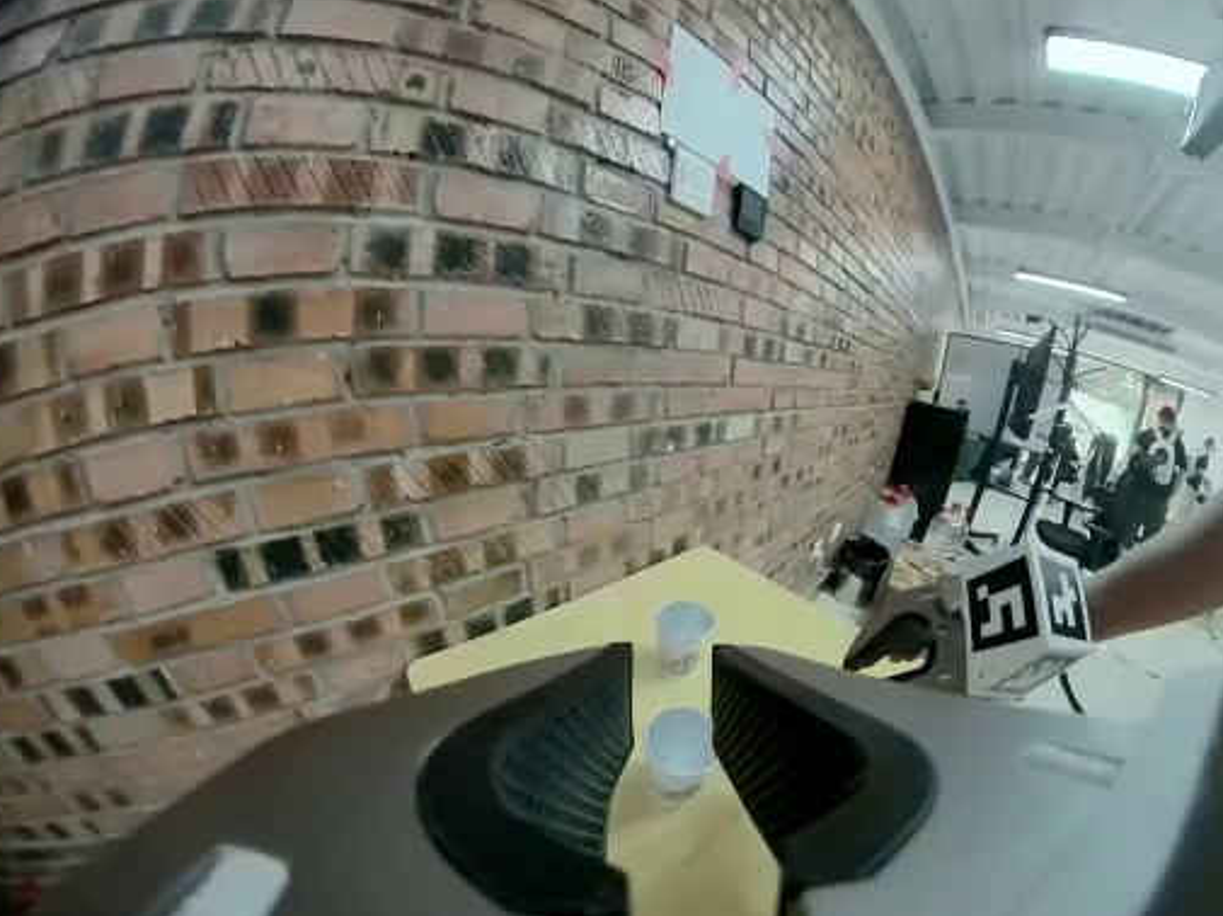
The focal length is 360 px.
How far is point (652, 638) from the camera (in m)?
0.522
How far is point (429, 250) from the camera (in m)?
0.297
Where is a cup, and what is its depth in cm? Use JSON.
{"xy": [686, 623], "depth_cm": 47.8}
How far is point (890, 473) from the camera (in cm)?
235.6
